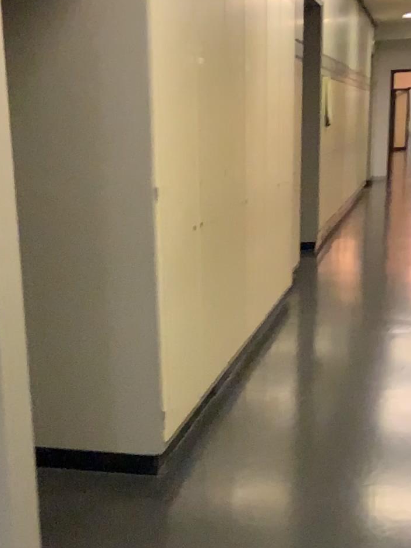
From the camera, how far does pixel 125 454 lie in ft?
12.1

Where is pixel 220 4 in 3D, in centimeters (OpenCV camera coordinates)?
(7, -131, 470)

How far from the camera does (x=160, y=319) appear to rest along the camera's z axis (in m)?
3.72

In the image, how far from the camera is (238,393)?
4.77 m

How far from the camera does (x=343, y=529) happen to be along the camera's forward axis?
10.5 feet

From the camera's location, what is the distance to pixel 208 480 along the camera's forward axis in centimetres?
365

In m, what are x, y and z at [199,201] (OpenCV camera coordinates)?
(-0.03, -0.33, 4.29)

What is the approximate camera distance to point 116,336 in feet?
11.8

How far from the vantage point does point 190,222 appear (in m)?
4.13

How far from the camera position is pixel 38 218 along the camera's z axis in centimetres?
362

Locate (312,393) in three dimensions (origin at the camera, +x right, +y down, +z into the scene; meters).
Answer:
(0.55, 0.61, 4.75)

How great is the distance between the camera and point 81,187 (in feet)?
11.6
